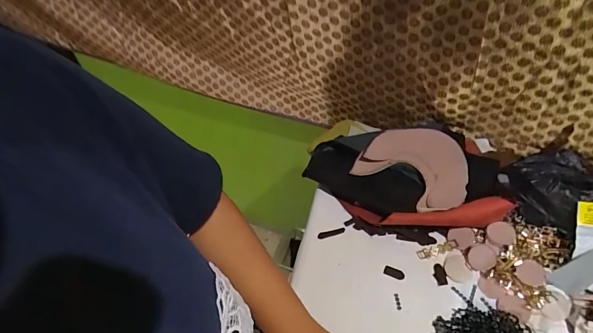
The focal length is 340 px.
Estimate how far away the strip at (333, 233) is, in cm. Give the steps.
Opposite edges: (317, 236), (345, 230)
Real span ≈ 4.3 cm
Apparent span = sqrt((345 - 317)^2 + (236 - 230)^2) = 29 px
Depth = focal length * real span / apparent span = 340 * 4.3 / 29 = 50.4 cm
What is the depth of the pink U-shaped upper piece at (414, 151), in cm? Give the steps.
Opposite edges: (349, 172), (468, 171)
Real span ≈ 19.5 cm
Apparent span = sqrt((468 - 349)^2 + (172 - 171)^2) = 119 px
Depth = focal length * real span / apparent span = 340 * 19.5 / 119 = 55.7 cm
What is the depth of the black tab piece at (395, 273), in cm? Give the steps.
Opposite edges: (383, 268), (404, 277)
Real span ≈ 3.2 cm
Apparent span = sqrt((404 - 383)^2 + (277 - 268)^2) = 23 px
Depth = focal length * real span / apparent span = 340 * 3.2 / 23 = 47.3 cm
